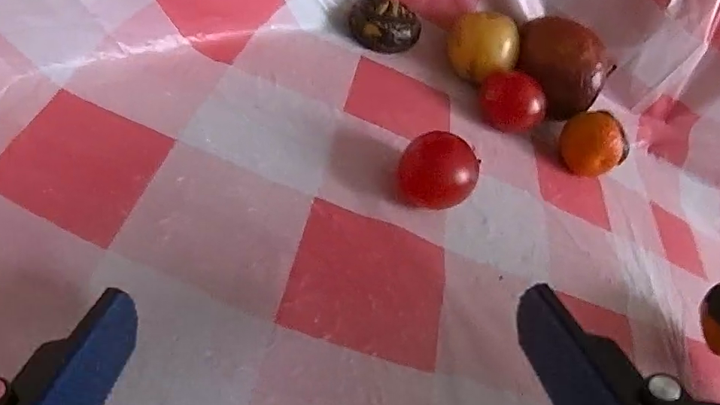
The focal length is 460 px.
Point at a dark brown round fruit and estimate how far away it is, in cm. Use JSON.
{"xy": [562, 52], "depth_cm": 23.9}
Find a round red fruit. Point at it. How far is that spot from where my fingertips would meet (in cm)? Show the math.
Where the fingertips would meet: at (327, 283), depth: about 13.1 cm
Round red fruit: at (441, 167), depth: about 17.6 cm
Forward = object depth - fingertip depth = 17.6 - 13.1 = 4.5 cm
Right of the fingertips: about 4.4 cm
Down from the fingertips: about -3.3 cm
Distance = sqrt(forward^2 + right^2 + down^2) = sqrt(4.5^2 + 4.4^2 + (-3.3)^2) = 7.1 cm
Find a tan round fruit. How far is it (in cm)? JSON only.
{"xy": [482, 41], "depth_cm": 25.1}
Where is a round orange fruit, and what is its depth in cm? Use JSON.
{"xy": [595, 147], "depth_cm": 23.4}
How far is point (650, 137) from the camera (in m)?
0.31
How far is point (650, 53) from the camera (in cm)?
26.4
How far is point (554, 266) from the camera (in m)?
0.19
